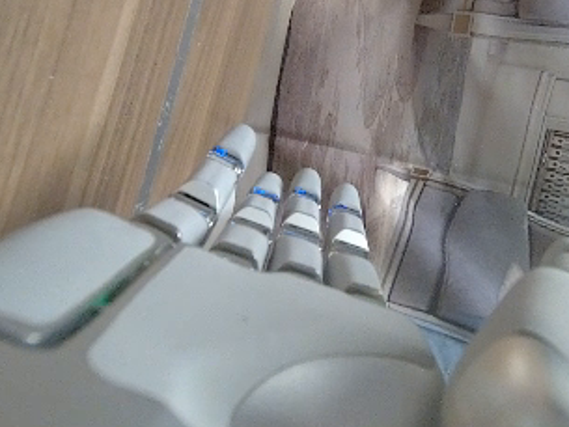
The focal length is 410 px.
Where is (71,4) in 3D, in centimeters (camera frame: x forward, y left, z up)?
(17.8, 8.0, 7.6)

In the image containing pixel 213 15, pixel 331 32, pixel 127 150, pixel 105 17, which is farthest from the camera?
pixel 331 32

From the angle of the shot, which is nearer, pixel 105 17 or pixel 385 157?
pixel 105 17

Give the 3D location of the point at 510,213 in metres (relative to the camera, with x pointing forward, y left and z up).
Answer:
(0.492, -0.294, -0.001)

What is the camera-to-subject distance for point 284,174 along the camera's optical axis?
0.557 meters

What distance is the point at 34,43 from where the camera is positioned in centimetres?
16.6

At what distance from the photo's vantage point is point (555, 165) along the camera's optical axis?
1.478ft

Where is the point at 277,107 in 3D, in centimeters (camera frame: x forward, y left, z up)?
(55.1, 0.6, 13.0)

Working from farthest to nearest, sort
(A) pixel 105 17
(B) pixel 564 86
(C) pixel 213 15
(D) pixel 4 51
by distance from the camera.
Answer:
(B) pixel 564 86 → (C) pixel 213 15 → (A) pixel 105 17 → (D) pixel 4 51

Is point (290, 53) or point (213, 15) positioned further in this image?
point (290, 53)

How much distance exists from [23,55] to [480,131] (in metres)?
0.471

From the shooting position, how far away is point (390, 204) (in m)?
0.520

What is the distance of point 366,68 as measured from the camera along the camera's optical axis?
53.1 cm

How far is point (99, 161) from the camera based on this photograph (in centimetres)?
23.3

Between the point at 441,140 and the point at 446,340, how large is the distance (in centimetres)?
23.4

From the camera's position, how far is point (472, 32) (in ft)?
1.545

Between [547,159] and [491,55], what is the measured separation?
140 mm

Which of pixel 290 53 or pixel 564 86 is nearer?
pixel 564 86

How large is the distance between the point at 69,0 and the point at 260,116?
376 mm

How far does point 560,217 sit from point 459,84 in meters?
0.202

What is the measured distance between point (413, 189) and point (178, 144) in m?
0.318

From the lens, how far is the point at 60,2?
173 mm

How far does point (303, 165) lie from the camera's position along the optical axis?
0.553m
